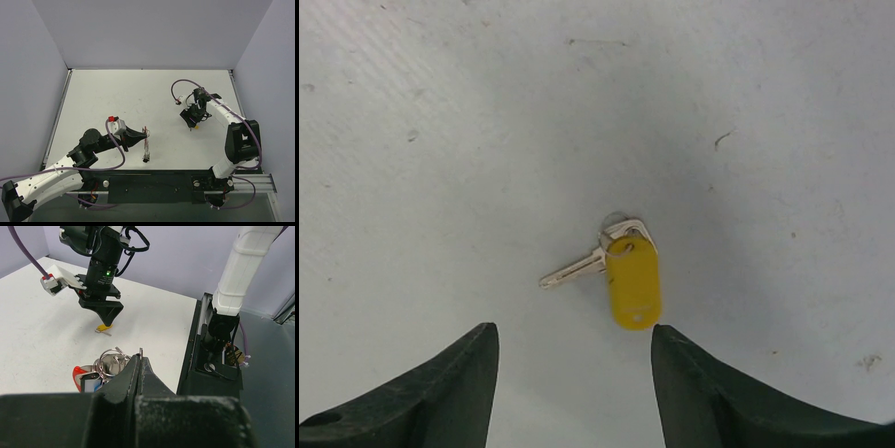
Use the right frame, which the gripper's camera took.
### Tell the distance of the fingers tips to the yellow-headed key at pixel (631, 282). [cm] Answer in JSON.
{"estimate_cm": 5.5}

